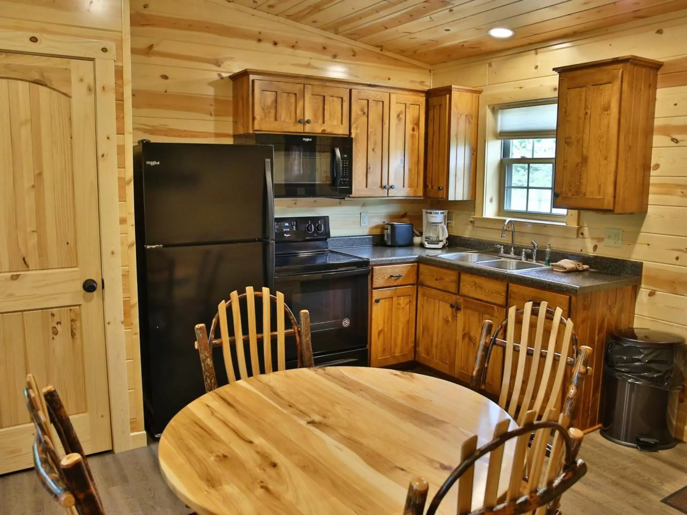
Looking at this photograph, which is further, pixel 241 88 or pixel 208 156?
pixel 241 88

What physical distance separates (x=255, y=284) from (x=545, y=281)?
162 cm

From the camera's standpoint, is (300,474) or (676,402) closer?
(300,474)

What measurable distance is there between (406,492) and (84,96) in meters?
2.41

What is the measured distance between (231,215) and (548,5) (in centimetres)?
206

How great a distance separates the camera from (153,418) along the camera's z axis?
327 centimetres

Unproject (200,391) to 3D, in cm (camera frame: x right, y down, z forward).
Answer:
(-82, 76, 336)

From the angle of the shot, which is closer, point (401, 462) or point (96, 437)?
point (401, 462)

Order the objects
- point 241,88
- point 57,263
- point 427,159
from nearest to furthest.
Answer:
point 57,263, point 241,88, point 427,159

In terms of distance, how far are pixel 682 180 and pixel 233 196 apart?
2.45m

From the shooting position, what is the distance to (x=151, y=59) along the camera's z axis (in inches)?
143

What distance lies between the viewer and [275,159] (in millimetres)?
3807

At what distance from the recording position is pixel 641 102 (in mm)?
3256

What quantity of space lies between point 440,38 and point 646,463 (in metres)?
2.85

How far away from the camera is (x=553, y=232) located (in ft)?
12.9

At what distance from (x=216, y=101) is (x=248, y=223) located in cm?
103

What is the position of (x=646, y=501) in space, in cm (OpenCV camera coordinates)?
(136, 110, 268)

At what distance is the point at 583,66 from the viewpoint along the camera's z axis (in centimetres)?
331

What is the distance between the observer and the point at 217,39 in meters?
3.83

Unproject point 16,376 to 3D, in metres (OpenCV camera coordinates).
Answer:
(-1.59, 0.58, 2.86)

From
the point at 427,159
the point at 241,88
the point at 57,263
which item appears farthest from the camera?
the point at 427,159

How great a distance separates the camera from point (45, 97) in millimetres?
2765

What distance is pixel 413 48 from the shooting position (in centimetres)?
436
